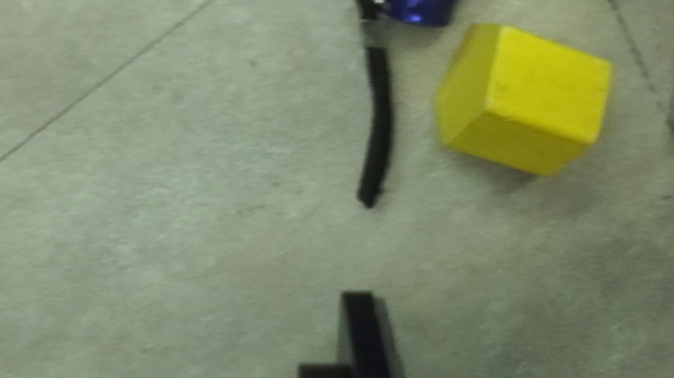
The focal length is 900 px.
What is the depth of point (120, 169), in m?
0.311
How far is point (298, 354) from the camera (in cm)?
36.4
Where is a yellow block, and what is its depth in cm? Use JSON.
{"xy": [519, 104], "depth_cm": 27.2}
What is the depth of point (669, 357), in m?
0.386
